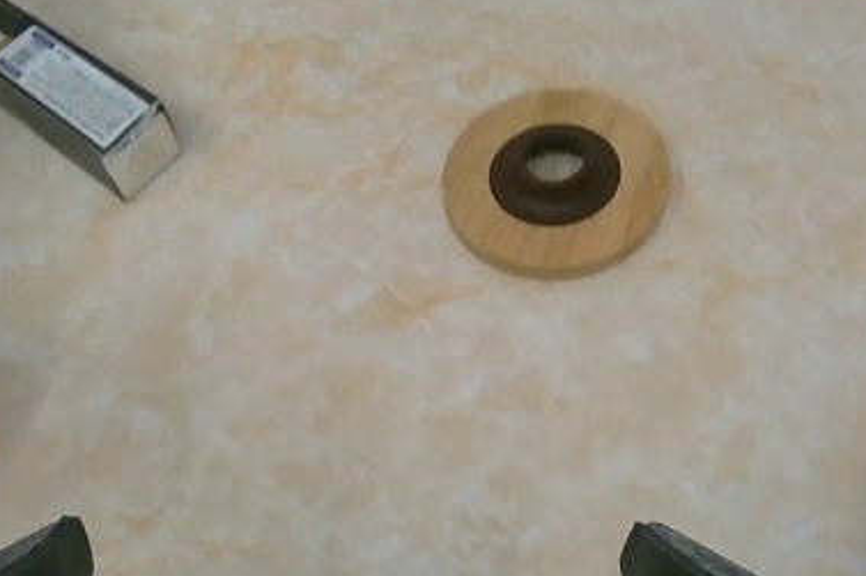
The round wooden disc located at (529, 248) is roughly 12 centimeters across.
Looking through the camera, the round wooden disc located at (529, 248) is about 46 centimeters away.
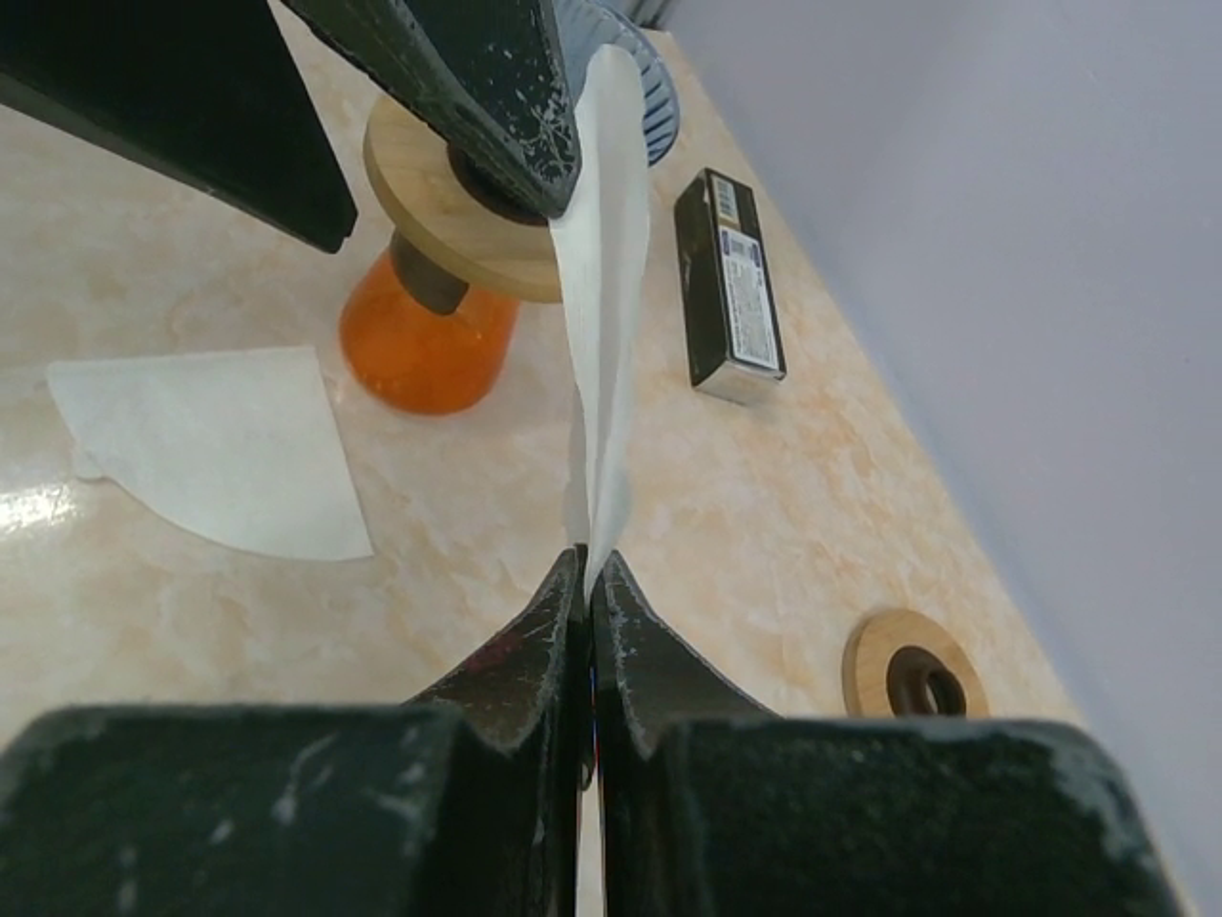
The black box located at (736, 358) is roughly 6 centimeters across.
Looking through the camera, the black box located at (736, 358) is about 49 centimeters away.
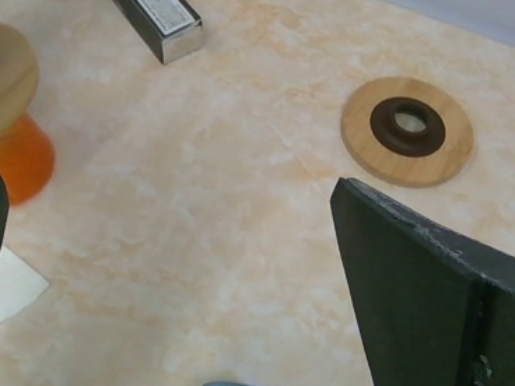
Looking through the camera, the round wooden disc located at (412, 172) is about 49 centimeters away.
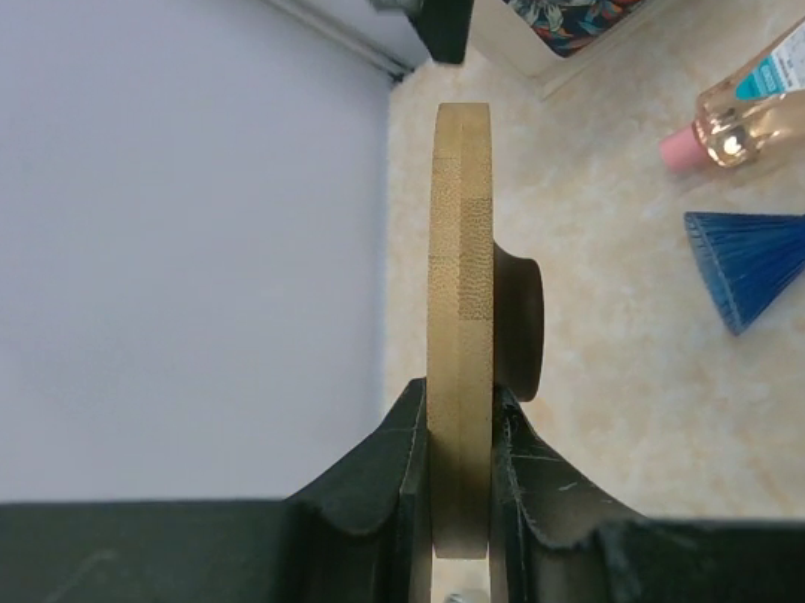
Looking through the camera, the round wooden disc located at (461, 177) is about 11 centimeters away.
